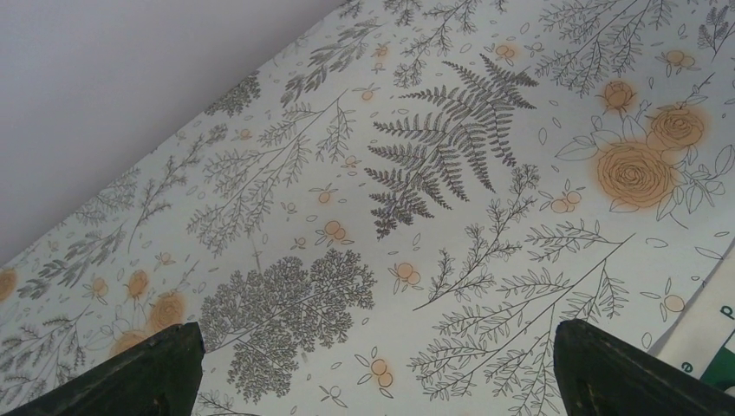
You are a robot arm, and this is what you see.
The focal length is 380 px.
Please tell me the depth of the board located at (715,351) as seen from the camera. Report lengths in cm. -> 19.1 centimeters.
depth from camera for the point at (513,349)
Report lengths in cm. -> 21.4 centimeters.
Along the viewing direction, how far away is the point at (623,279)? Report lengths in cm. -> 21.2 centimeters.
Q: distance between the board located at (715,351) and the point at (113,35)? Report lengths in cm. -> 41.4 centimeters.
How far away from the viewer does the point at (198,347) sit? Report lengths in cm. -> 9.7 centimeters.
